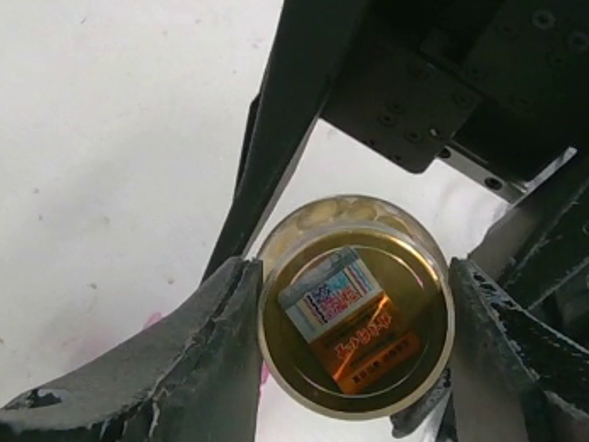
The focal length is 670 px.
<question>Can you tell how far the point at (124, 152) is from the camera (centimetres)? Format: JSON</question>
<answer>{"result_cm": 42.1}</answer>
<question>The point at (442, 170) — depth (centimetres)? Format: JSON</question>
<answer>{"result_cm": 57.2}</answer>
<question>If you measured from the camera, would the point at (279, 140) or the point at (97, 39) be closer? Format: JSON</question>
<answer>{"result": "point at (279, 140)"}</answer>
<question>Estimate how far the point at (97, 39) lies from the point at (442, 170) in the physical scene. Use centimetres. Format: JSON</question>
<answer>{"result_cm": 29.6}</answer>
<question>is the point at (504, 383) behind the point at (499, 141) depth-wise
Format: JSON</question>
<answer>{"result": false}</answer>
